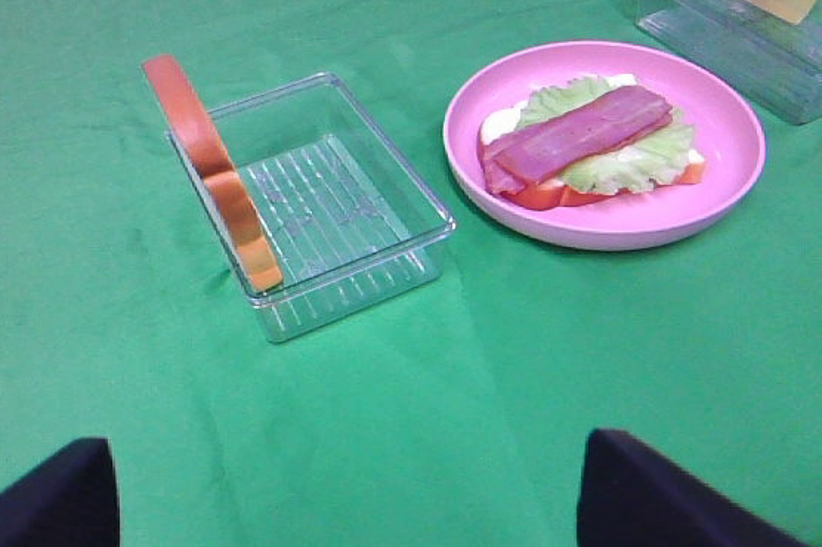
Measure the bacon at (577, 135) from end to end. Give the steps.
Actual span: about 13.1 cm
Endpoints: (484, 174), (665, 99)
Span in the image = sqrt((665 - 484)^2 + (174 - 99)^2) = 196 px
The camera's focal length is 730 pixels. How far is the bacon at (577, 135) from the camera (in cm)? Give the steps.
Depth = focal length * actual span / span in the image = 730 * 13.1 / 196 = 48.8 cm
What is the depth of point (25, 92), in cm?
65.0
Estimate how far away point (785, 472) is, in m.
0.369
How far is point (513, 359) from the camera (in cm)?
42.5
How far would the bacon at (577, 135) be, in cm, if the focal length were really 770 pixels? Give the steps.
Depth = focal length * actual span / span in the image = 770 * 13.1 / 196 = 51.5 cm
